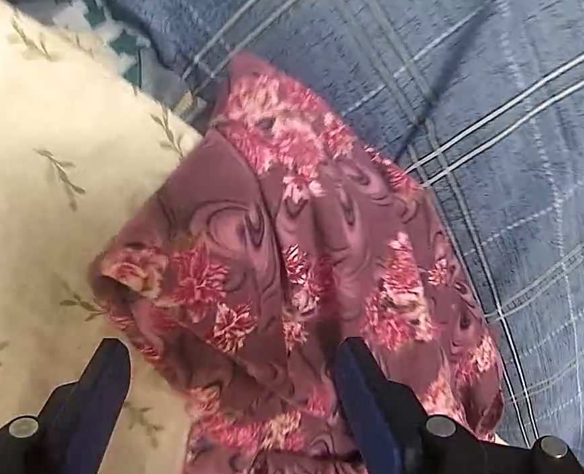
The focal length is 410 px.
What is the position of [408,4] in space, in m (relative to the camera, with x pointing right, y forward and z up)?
(0.073, 0.211, 0.136)

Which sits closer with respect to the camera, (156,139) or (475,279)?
(156,139)

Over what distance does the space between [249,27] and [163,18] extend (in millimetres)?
54

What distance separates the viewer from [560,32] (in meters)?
0.205

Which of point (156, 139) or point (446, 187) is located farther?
point (446, 187)

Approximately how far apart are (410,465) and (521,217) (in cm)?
28.9

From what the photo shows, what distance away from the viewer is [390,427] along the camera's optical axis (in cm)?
8.4

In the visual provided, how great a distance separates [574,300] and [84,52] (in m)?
0.471

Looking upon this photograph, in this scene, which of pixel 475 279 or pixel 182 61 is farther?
pixel 475 279

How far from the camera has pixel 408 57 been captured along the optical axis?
233 millimetres

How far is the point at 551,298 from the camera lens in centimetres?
36.0

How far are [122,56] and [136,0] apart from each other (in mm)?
52

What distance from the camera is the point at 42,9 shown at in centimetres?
16.6

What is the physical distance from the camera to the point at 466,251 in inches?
13.07

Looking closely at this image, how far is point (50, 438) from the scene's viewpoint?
0.067 metres

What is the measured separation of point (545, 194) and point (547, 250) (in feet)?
0.206

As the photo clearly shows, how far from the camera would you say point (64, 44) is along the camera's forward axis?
173mm

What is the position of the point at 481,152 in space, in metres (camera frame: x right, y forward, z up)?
(0.137, 0.271, 0.060)

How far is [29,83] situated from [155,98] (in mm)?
70

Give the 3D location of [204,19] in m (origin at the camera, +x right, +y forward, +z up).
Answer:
(-0.050, 0.226, 0.134)

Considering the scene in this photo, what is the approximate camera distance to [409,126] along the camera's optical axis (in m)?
0.266
